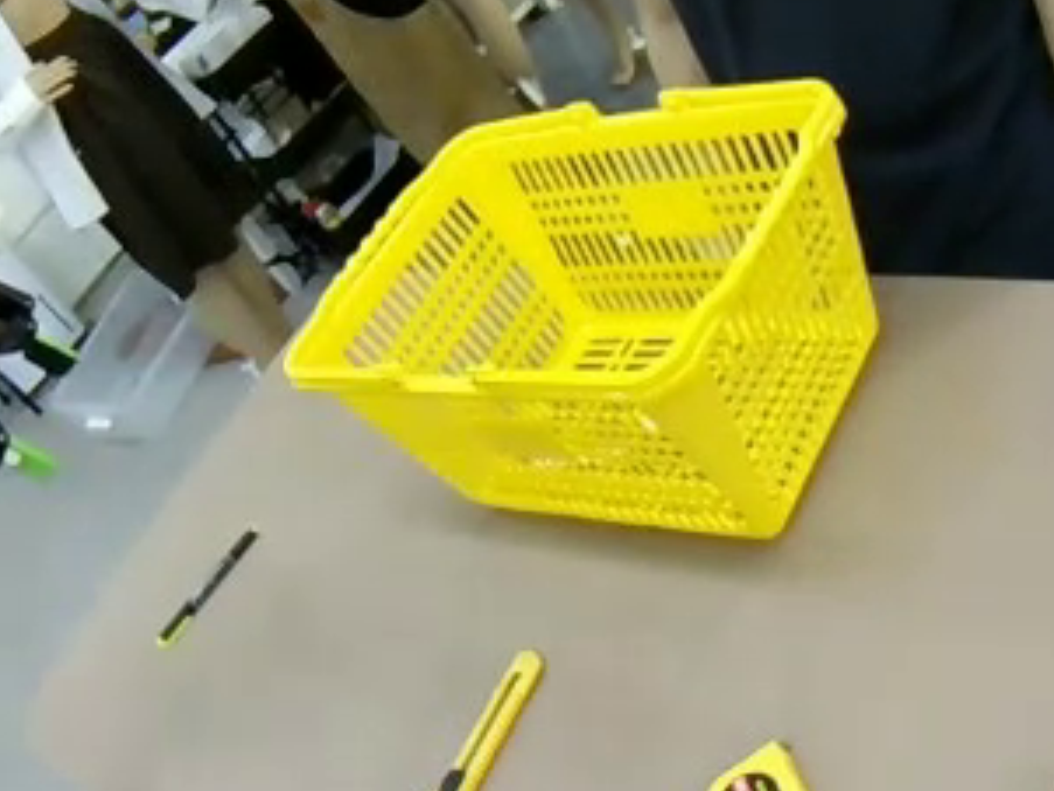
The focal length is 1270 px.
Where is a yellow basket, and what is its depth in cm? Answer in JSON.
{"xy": [604, 316], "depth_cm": 101.0}
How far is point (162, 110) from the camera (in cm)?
235.9
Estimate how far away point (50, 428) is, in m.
3.596
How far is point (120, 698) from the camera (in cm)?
102.2
